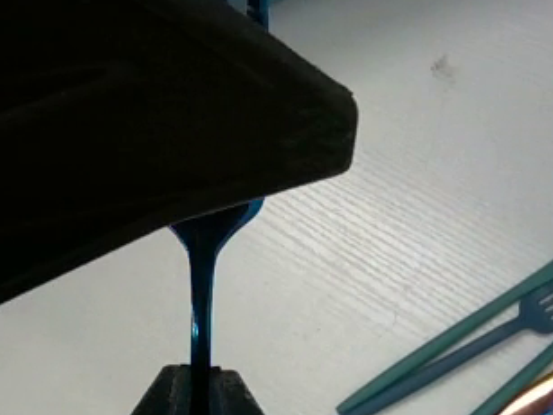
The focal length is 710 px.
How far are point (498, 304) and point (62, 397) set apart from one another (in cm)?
25.5

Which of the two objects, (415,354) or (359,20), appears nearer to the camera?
(415,354)

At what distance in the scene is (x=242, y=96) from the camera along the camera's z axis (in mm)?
89

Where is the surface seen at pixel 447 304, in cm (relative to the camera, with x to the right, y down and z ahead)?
(9.0, 5.2, 38.4)

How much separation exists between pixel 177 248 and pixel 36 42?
36.3 centimetres

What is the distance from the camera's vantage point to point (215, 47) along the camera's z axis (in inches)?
3.29

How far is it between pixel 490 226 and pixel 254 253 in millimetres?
131

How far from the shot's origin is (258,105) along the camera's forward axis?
9.1 cm

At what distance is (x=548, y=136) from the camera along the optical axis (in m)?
0.409

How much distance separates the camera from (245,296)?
1.350 ft

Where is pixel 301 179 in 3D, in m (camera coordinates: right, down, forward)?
(0.003, -0.004, 0.103)

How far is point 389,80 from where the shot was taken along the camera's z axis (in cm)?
44.5

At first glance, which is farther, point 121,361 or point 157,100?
point 121,361

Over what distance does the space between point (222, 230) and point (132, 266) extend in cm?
31.1

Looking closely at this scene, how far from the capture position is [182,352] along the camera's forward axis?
1.334 ft

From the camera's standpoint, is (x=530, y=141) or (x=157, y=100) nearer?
(x=157, y=100)

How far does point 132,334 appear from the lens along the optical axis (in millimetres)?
418
